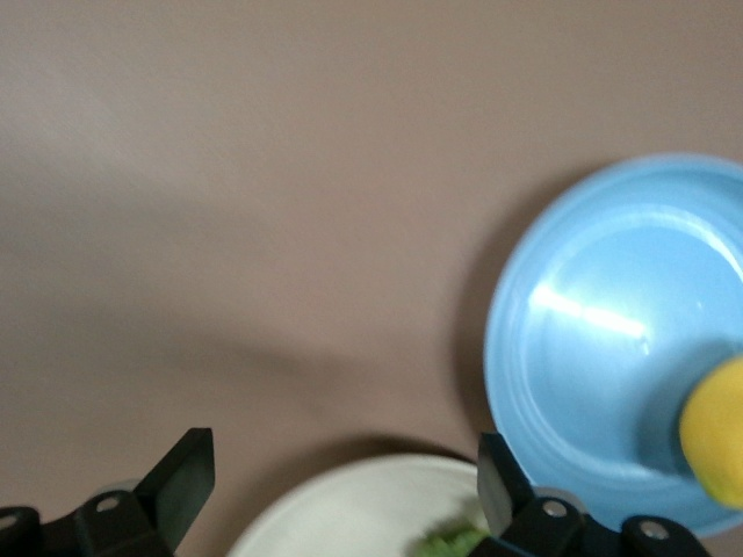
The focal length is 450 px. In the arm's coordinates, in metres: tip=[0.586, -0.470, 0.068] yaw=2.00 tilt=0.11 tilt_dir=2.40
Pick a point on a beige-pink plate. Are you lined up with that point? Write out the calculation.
Beige-pink plate: pixel (348, 511)
Going straight down, the gripper lands at: (342, 394)
Gap right in the picture ≈ 0.002 m
Gap up in the picture ≈ -0.059 m
Picture right, in the arm's axes = (cos(yaw), sin(yaw)) = (cos(2.00), sin(2.00)) = (-0.416, 0.909)
Picture up, in the arm's axes = (-sin(yaw), cos(yaw)) = (-0.909, -0.416)
Move = gap right × picture right + gap up × picture up = 0.002 × (-0.416, 0.909) + (-0.059) × (-0.909, -0.416) = (0.053, 0.026) m
New position = tip + move = (0.586, -0.470) + (0.053, 0.026) = (0.639, -0.444) m
Length of the move = √(0.053² + 0.026²) = 0.059 m
Lined up (within 0.02 m)? 0.059 ≥ 0.02, so no
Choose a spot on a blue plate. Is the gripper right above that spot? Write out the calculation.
Blue plate: pixel (593, 337)
Going straight down, the gripper lands at: (342, 394)
Gap right in the picture ≈ 0.136 m
Gap up in the picture ≈ 0.027 m
Picture right, in the arm's axes = (cos(yaw), sin(yaw)) = (cos(2.00), sin(2.00)) = (-0.416, 0.909)
Picture up, in the arm's axes = (-sin(yaw), cos(yaw)) = (-0.909, -0.416)
Move = gap right × picture right + gap up × picture up = 0.136 × (-0.416, 0.909) + 0.027 × (-0.909, -0.416) = (-0.081, 0.112) m
New position = tip + move = (0.586, -0.470) + (-0.081, 0.112) = (0.505, -0.358) m
Length of the move = √((-0.081)² + 0.112²) = 0.138 m
Lined up (within 0.02 m)? 0.138 ≥ 0.02, so no
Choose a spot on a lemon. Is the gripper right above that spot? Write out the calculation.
Lemon: pixel (718, 431)
Going straight down, the gripper lands at: (342, 394)
Gap right in the picture ≈ 0.176 m
Gap up in the picture ≈ -0.014 m
Picture right, in the arm's axes = (cos(yaw), sin(yaw)) = (cos(2.00), sin(2.00)) = (-0.416, 0.909)
Picture up, in the arm's axes = (-sin(yaw), cos(yaw)) = (-0.909, -0.416)
Move = gap right × picture right + gap up × picture up = 0.176 × (-0.416, 0.909) + (-0.014) × (-0.909, -0.416) = (-0.060, 0.166) m
New position = tip + move = (0.586, -0.470) + (-0.060, 0.166) = (0.526, -0.304) m
Length of the move = √((-0.060)² + 0.166²) = 0.177 m
Lined up (within 0.02 m)? 0.177 ≥ 0.02, so no
